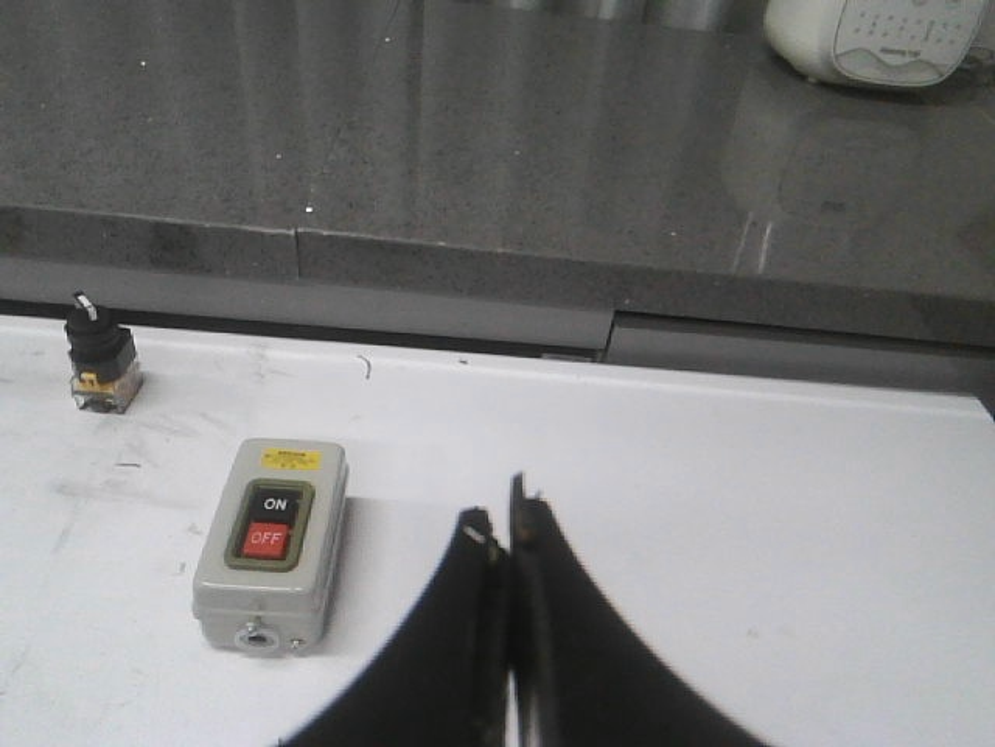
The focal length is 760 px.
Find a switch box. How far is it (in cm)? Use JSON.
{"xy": [265, 575], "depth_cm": 34.7}
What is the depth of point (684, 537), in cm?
45.4
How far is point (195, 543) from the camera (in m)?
0.415
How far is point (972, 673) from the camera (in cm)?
40.4
